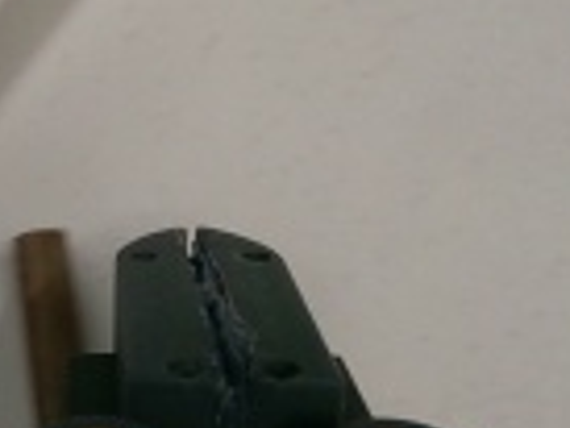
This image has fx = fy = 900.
Q: Please determine whether point (139,388) is closer to the camera than point (309,110).
A: yes
Q: Please determine whether point (351,218) is closer to the camera than point (559,51).
A: yes
Q: Please determine whether point (422,72) is closer to the camera than point (101,238).
A: no
Q: So how far away from us is point (85,64) in this picture (cm)?
A: 12.9 cm from the camera.
